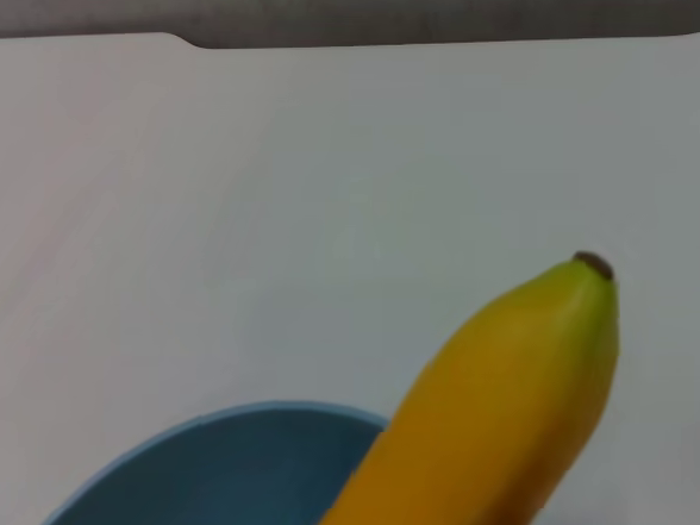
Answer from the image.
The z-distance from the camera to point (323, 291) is 33.9 cm.
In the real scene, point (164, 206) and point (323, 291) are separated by 12.4 cm, point to point.
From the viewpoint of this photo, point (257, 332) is 33.0 cm away.
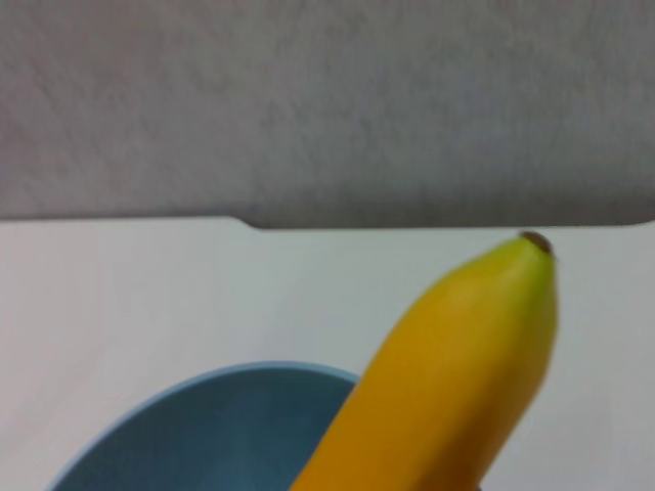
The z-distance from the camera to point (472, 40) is 44.7 cm.
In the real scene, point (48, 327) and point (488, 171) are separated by 39.2 cm, point to point.
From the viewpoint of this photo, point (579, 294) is 41.1 cm away.
